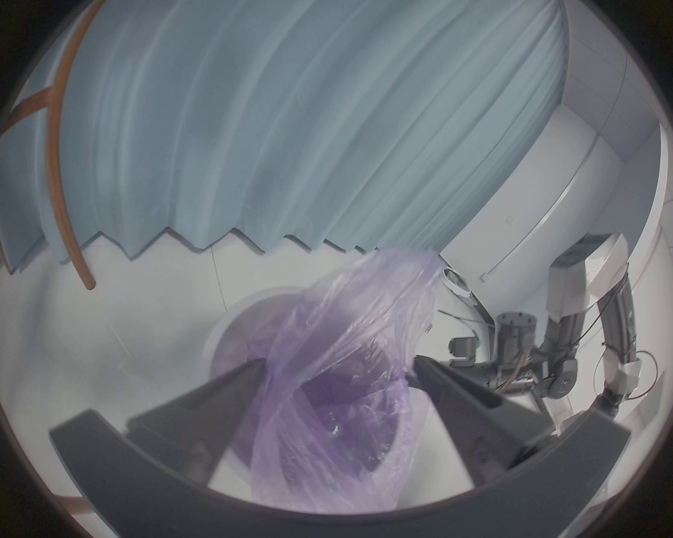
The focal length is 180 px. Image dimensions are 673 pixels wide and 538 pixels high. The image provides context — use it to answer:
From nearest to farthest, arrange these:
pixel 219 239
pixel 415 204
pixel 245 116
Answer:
1. pixel 245 116
2. pixel 219 239
3. pixel 415 204

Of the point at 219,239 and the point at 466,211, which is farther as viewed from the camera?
the point at 466,211

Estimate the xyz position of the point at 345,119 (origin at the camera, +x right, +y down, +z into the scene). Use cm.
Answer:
(1.9, -32.8, 32.7)

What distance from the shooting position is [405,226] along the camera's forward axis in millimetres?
952

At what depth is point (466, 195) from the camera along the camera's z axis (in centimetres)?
101.9

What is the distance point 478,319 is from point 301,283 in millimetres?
1774

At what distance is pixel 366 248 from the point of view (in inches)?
35.92

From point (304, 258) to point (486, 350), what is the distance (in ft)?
4.84

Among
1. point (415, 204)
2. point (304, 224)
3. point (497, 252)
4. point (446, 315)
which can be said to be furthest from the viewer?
point (497, 252)

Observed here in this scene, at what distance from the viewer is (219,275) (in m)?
0.42

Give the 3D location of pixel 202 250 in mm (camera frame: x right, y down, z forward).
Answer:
(-371, -54, 436)

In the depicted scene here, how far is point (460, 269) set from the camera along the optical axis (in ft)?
5.74

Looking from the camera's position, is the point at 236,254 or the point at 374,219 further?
the point at 374,219

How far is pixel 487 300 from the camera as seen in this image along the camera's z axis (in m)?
1.61

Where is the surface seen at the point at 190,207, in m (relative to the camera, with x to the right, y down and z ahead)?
(-0.344, -0.147, 0.346)

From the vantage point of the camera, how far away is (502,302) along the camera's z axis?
150.4cm

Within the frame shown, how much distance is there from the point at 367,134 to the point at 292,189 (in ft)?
0.86

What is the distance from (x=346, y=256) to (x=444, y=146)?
25.09 inches

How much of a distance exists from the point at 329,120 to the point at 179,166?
0.34 m

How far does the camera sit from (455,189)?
914 mm

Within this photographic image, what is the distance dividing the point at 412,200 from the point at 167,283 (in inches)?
35.79

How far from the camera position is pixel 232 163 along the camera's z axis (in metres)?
0.32

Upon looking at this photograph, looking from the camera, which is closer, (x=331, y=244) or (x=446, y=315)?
(x=331, y=244)
